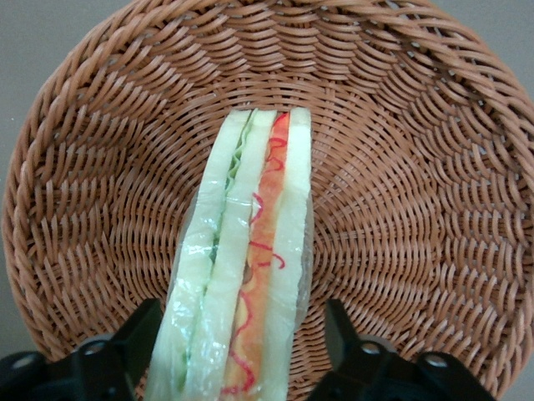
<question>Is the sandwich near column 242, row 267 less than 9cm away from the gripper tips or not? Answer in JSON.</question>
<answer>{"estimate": true}</answer>
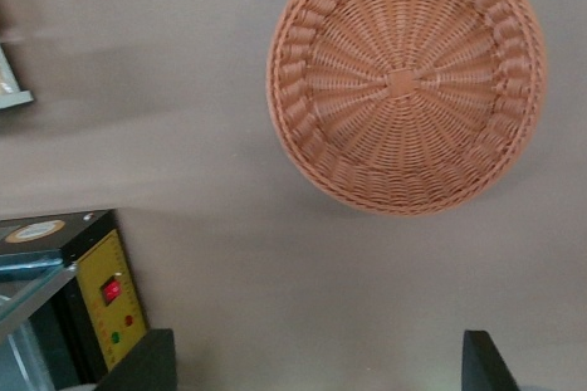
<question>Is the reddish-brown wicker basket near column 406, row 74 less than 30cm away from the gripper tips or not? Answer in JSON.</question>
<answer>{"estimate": false}</answer>
